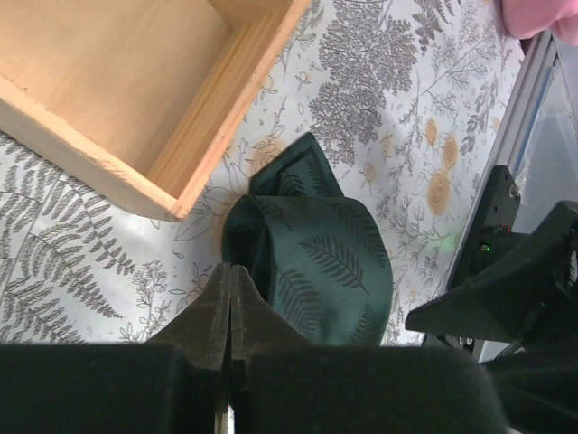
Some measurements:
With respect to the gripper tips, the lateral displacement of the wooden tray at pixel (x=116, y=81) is 52mm to the left.
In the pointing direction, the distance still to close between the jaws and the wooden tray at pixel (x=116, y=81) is 76mm.
